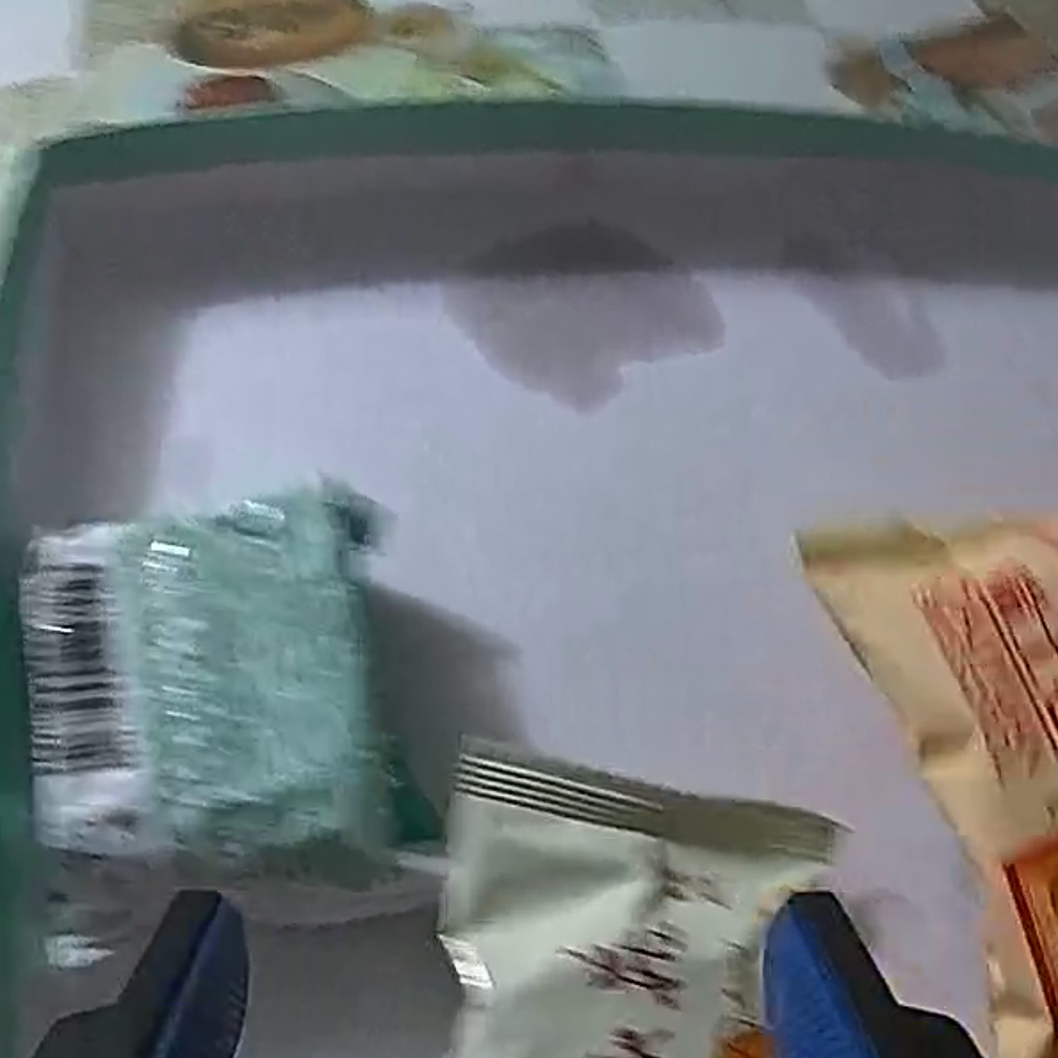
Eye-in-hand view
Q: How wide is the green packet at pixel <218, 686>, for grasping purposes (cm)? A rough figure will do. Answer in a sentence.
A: The width across the green packet at pixel <218, 686> works out to 5 cm.
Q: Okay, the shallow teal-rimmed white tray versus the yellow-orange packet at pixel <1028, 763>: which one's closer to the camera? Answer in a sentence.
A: Comparing how far the shallow teal-rimmed white tray and the yellow-orange packet at pixel <1028, 763> are from the camera, the nearer is the yellow-orange packet.
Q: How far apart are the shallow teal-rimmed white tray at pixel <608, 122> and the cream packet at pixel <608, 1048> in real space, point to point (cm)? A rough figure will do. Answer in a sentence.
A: The estimated distance from the cream packet at pixel <608, 1048> to the shallow teal-rimmed white tray is 18 cm.
